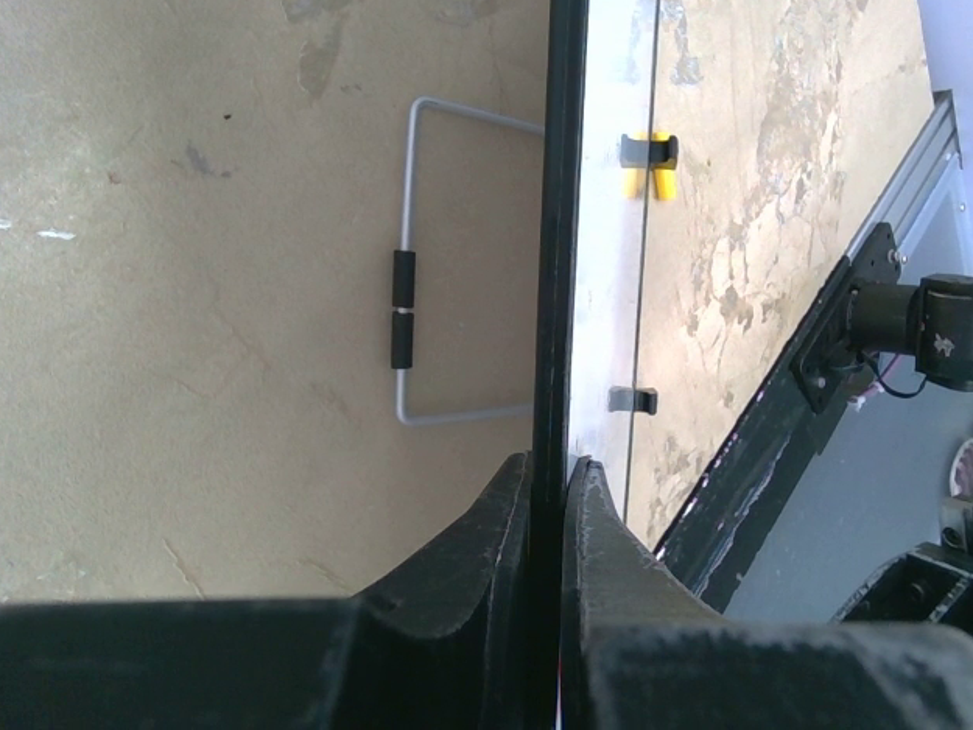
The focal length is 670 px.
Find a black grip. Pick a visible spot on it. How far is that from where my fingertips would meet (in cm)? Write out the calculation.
Where the fingertips would meet: at (552, 472), depth ≈ 14.8 cm
Black grip: at (405, 259), depth ≈ 31.3 cm
Ahead = object depth − fingertip depth = 31.3 − 14.8 = 16.5 cm
Right of the fingertips ≈ -7.8 cm
Down from the fingertips ≈ -7.3 cm
Straight-line distance = √(ahead² + right² + down²) = √(16.5² + (-7.8)² + (-7.3)²) = 19.7 cm
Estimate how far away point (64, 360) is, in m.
0.231
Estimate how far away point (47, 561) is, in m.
0.236
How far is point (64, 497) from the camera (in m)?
0.237
